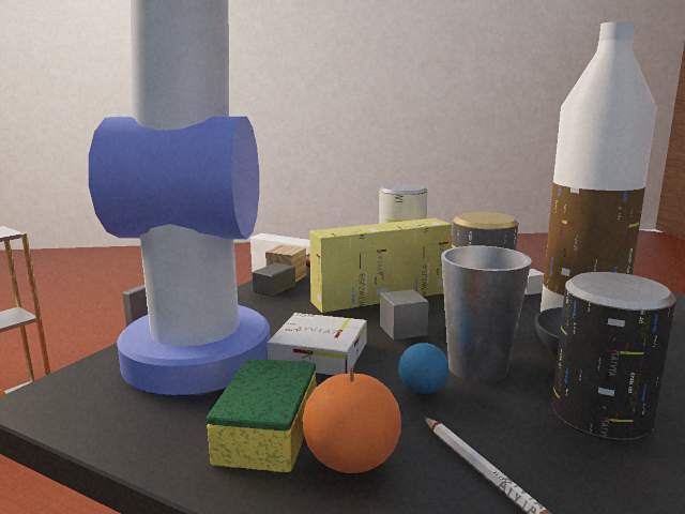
please estimate depth for the block seen at x=273, y=278
Measure in millimetres.
Answer:
Roughly 704 mm.
camera to the ball seen at x=424, y=368 longer than camera to the box seen at x=376, y=261? Reply YES or NO.
Answer:
NO.
The surface at x=308, y=374 and the surface at x=561, y=178: which of them is farther from the lens?
Answer:
The surface at x=561, y=178, by depth.
